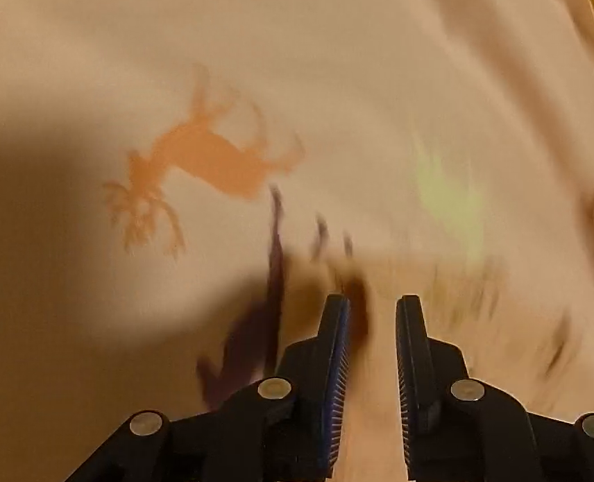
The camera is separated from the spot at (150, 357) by 138 mm.
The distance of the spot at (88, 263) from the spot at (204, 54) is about 102 mm.
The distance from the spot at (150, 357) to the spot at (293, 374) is 66 mm.
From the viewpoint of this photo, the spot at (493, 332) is 257 mm away.
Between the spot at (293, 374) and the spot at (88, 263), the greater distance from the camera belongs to the spot at (88, 263).
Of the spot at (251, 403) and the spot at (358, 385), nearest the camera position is the spot at (251, 403).
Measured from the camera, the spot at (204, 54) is 174 mm away.
